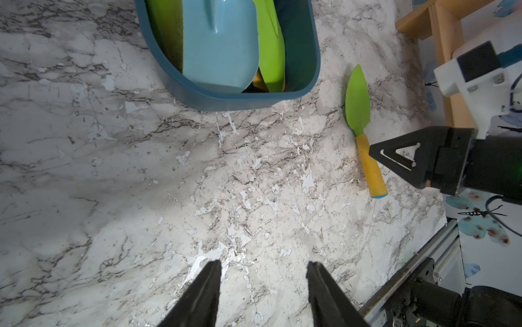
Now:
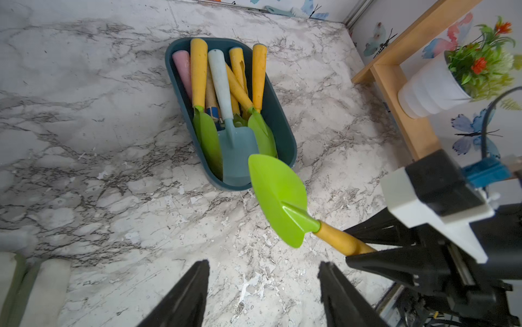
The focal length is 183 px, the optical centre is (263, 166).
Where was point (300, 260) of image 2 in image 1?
[286, 237]
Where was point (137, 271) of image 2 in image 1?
out of view
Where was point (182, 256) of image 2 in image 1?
[92, 194]
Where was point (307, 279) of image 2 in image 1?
[291, 263]
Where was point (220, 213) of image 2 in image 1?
[176, 142]
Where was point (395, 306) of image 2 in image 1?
[383, 308]
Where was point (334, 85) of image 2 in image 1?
[375, 22]
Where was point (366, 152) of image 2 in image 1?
[392, 121]
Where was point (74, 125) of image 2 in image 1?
out of view
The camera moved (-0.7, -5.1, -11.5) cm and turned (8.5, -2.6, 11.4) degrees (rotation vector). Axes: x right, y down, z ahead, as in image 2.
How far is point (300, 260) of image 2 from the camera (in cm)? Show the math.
Match in image 1: (286, 237)
Lens distortion: small, but non-square pixels can throw off triangulation
Depth ≈ 34.0 cm
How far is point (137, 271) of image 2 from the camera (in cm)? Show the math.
Match in image 1: out of view, so can't triangulate
Depth ≈ 23.9 cm
